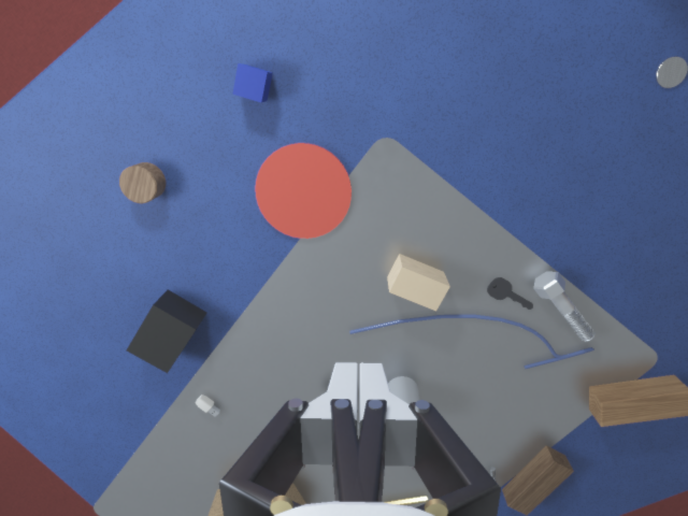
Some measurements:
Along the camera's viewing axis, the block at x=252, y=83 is 15.0 inches out.
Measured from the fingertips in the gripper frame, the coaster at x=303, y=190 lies 2.2 inches to the left, 0.7 inches up and 11.2 inches forward.
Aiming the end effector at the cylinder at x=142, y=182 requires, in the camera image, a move up.
